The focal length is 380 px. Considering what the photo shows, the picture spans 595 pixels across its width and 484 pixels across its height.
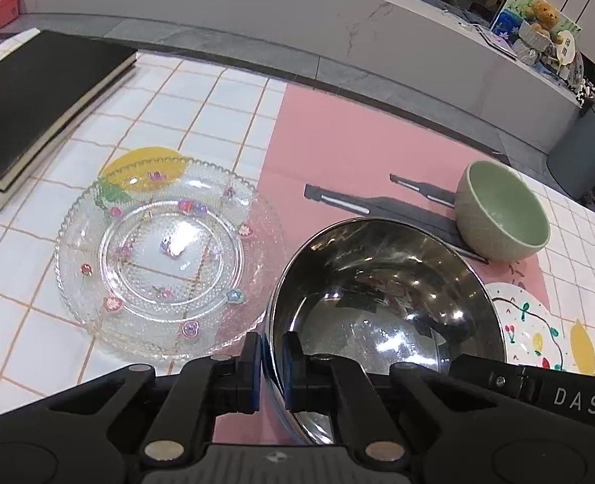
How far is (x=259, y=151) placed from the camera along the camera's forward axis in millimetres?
310

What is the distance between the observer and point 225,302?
0.23 meters

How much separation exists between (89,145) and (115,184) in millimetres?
54

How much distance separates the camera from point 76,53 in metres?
0.30

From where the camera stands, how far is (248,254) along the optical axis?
0.824 feet

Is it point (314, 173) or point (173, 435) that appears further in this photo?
point (314, 173)

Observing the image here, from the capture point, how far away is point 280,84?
1.250 feet

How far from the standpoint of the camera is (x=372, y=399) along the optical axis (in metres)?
0.08

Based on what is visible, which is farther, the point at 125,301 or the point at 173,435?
the point at 125,301

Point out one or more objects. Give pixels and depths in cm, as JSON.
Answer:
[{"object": "pink mat", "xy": [350, 156], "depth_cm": 33.8}]

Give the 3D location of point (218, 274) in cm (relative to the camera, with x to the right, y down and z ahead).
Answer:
(-5.0, 2.1, 23.7)

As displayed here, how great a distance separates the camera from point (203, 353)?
0.21 meters

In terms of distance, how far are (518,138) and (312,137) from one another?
1459 millimetres

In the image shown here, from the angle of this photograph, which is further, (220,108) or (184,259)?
(220,108)

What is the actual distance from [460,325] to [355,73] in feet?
4.17

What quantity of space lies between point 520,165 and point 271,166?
1341mm

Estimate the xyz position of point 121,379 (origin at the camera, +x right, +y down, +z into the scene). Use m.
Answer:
(-0.045, 0.035, 0.084)

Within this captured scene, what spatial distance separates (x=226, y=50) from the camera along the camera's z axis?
114.8 cm
